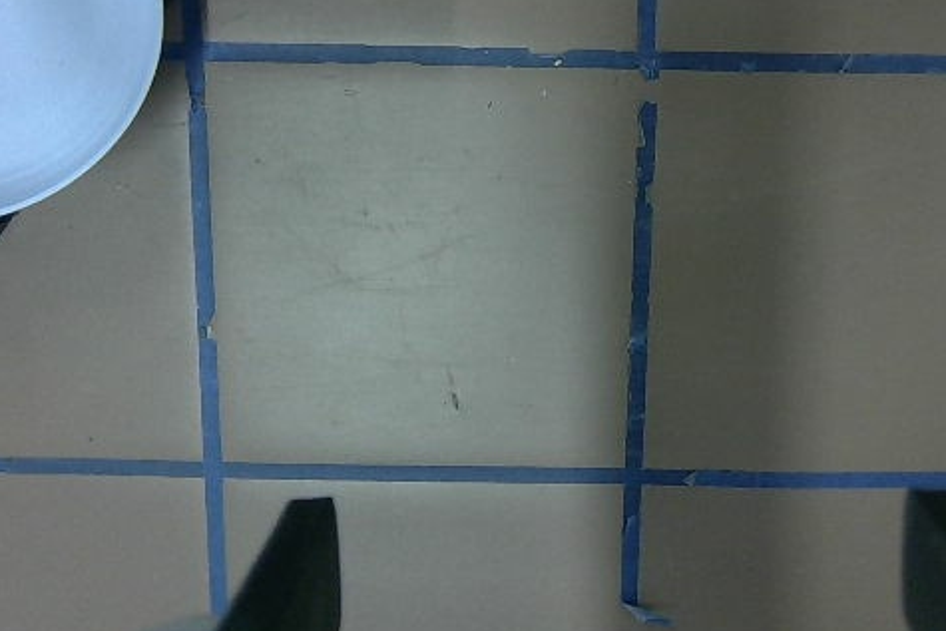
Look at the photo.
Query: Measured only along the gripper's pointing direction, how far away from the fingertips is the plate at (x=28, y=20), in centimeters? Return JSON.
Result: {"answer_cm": 31.8}
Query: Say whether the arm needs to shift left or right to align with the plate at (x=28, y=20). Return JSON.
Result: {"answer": "left"}
